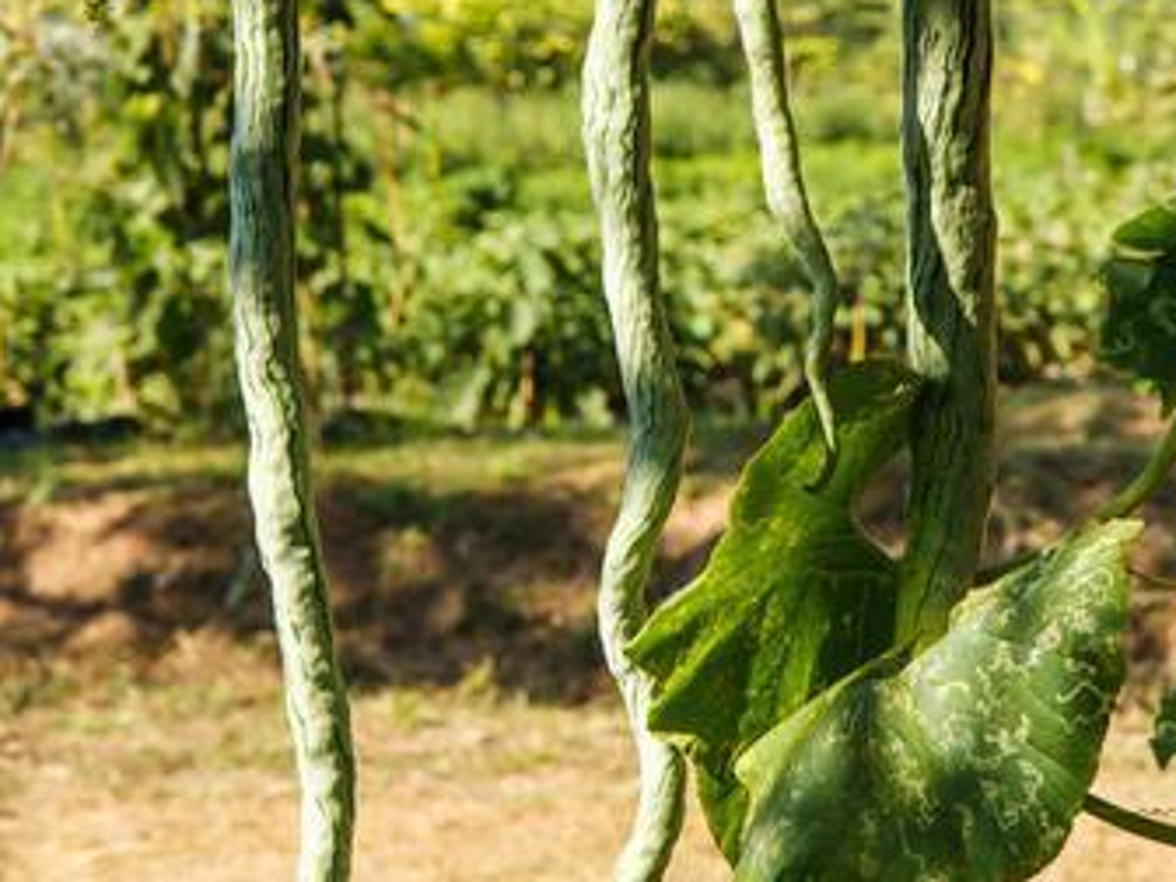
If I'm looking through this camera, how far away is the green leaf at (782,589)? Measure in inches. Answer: 83.7
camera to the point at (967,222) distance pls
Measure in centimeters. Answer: 207.7
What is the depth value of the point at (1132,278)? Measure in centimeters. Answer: 202.3
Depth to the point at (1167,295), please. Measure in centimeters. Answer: 202.0
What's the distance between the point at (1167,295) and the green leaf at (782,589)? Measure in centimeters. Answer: 24.0
